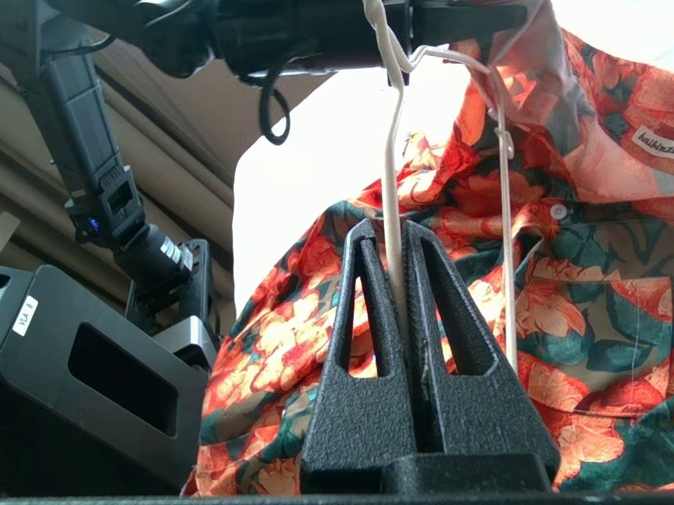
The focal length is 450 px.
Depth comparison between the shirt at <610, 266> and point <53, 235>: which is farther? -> point <53, 235>
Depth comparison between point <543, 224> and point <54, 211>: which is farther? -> point <54, 211>
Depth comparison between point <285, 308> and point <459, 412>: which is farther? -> point <285, 308>
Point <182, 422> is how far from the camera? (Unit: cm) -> 49
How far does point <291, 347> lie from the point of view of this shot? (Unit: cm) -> 48
